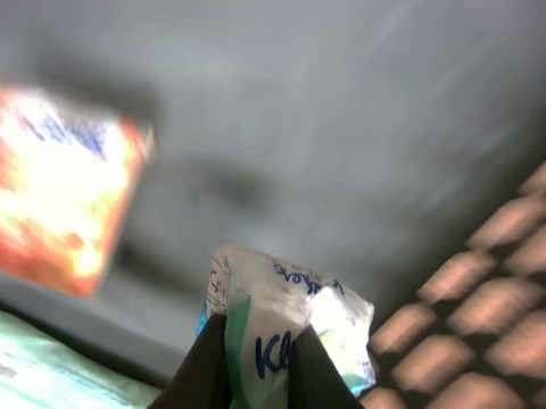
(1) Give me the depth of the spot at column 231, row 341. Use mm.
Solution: 75 millimeters
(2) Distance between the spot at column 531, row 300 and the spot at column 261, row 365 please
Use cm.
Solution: 12.9 centimeters
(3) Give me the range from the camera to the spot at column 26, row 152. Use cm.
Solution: 12.3 centimeters
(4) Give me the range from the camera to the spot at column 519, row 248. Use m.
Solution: 0.163 meters
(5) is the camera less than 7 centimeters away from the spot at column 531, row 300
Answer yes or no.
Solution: No
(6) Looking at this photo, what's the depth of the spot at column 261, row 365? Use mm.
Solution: 71 millimeters
